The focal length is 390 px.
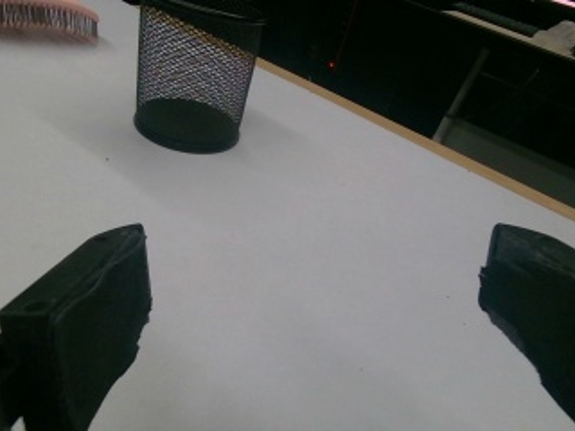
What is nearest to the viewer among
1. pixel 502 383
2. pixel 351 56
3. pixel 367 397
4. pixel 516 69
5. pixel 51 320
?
pixel 51 320

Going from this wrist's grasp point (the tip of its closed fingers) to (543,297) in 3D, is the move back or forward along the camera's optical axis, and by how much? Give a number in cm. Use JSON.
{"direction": "back", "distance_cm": 3.8}

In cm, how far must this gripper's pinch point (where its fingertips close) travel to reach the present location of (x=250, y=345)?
8.1

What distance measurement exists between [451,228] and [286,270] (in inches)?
6.08

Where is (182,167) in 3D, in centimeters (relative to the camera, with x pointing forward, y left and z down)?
(26.8, 7.2, -3.3)

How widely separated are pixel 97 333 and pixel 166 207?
169mm

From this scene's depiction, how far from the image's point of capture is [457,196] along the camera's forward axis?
349 mm

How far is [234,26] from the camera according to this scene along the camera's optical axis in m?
0.242

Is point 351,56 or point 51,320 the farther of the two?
point 351,56

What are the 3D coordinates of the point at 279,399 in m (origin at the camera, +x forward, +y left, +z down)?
(0.155, 0.003, 0.073)

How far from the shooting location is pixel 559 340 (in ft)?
0.233

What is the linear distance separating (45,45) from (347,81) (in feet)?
5.613

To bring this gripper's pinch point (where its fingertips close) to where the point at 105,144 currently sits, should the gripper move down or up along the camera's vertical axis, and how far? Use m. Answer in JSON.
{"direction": "up", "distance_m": 0.055}

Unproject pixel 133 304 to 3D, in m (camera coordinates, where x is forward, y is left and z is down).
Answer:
(0.081, 0.032, 0.019)

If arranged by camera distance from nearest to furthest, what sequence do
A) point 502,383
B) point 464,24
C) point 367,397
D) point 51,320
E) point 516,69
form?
point 51,320
point 367,397
point 502,383
point 464,24
point 516,69

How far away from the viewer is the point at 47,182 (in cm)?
22.0

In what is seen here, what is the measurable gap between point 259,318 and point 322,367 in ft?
0.118

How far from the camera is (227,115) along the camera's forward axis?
11.25 inches

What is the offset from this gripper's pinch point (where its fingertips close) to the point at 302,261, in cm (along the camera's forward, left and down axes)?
(11.2, -0.1, 2.0)

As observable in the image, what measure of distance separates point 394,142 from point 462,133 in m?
1.381

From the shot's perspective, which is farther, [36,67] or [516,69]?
[516,69]

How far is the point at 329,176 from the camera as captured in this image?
314 millimetres

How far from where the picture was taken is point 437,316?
0.714 ft

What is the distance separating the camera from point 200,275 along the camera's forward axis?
0.642ft

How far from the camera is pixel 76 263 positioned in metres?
0.072

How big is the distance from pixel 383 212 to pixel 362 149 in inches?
4.05

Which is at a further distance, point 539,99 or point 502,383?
point 539,99
